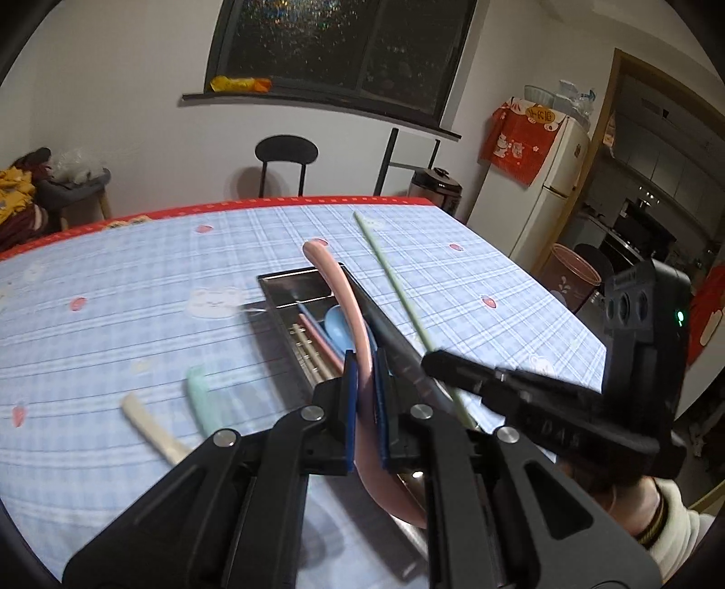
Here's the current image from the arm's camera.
The additional distance from the camera to the spot at pixel x=384, y=283, beyond the pink spoon at pixel x=349, y=313, is 244 mm.
The range offset of the black chair at pixel x=286, y=159 beyond the metal tray at pixel x=290, y=283 is 685 mm.
The camera's distance to the green spoon at pixel x=197, y=390 comes out to 189 mm.
Relative to the camera, the fridge at pixel x=544, y=181 sits at a depth of 1339 mm.
The distance between the lens and the cream spoon at pixel x=145, y=428 is 142 mm.
The pink spoon at pixel x=349, y=313 lies at a distance from the green spoon at pixel x=197, y=390 of about 161 mm.
The distance between the lens and the spot at pixel x=339, y=208 is 526 mm.
